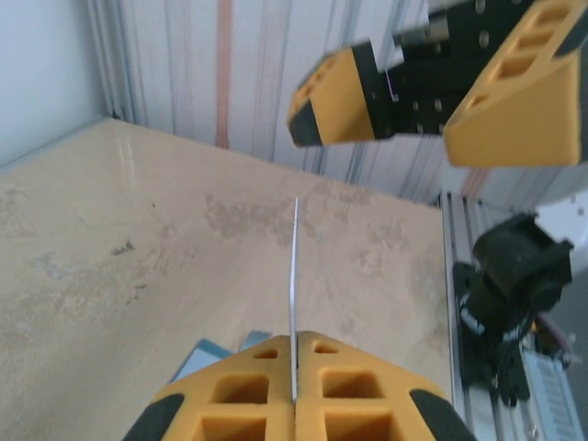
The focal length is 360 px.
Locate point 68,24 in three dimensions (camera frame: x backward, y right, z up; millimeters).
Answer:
(-707, -443, 387)

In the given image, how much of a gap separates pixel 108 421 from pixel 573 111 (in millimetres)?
388

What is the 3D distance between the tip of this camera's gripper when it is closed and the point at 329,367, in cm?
2.4

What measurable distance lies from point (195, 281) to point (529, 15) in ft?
1.36

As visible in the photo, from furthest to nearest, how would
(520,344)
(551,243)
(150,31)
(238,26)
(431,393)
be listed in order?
1. (150,31)
2. (238,26)
3. (520,344)
4. (551,243)
5. (431,393)

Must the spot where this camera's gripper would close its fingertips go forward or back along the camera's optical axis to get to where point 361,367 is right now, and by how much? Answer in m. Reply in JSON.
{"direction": "back", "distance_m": 0.022}

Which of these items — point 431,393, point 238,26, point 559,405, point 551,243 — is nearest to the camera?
point 431,393

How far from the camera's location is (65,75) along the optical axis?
73.8 cm

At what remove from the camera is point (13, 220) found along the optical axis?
1.618ft

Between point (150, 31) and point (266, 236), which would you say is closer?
point (266, 236)

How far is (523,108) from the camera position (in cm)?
10.6

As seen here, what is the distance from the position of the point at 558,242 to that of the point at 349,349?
0.37m

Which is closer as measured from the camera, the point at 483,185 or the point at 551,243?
the point at 551,243

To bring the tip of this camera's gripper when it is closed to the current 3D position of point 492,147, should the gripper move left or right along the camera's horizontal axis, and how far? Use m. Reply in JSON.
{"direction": "right", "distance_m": 0.064}

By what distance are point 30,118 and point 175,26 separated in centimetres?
33.6

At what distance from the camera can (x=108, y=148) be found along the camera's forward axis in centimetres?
67.1

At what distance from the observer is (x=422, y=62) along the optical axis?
19.9cm

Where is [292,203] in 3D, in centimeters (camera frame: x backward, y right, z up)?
(-61.1, 0.4, 2.5)

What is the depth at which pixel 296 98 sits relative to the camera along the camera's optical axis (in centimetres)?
20.8

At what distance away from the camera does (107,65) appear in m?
0.76

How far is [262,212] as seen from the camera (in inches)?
22.89

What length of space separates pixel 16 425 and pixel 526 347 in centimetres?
55.2

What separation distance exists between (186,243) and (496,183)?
0.57m

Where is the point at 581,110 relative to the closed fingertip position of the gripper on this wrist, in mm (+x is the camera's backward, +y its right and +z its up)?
(-10, 85, 66)

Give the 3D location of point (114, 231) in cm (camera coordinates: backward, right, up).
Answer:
(-50.2, -24.8, -1.8)

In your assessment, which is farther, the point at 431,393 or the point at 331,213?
the point at 331,213

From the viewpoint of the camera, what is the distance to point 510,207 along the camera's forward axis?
0.69 metres
